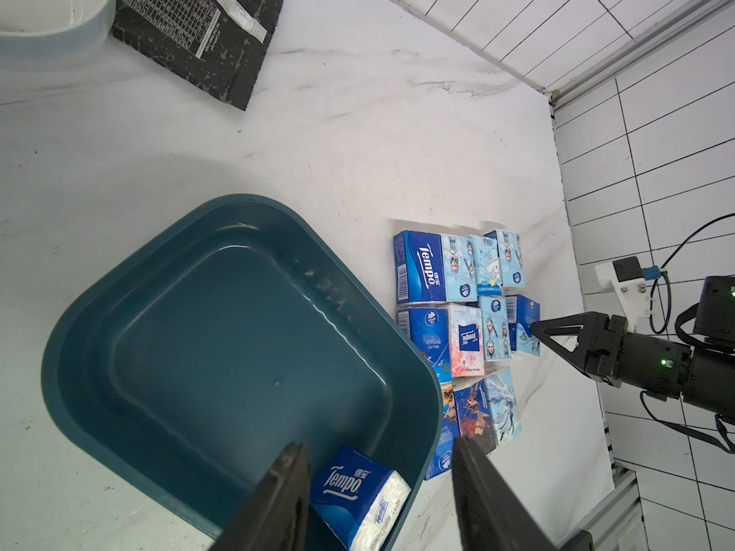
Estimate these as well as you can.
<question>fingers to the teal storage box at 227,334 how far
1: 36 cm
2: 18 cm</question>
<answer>2: 18 cm</answer>
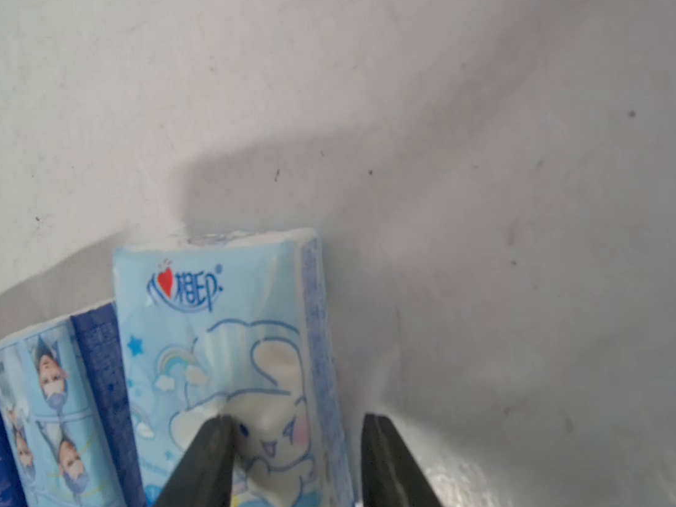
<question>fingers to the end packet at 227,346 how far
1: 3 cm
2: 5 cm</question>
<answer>1: 3 cm</answer>
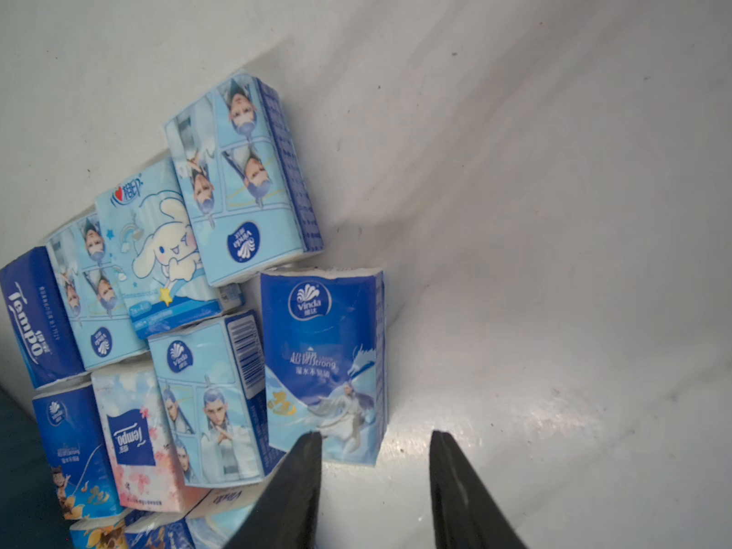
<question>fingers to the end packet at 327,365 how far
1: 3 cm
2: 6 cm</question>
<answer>1: 3 cm</answer>
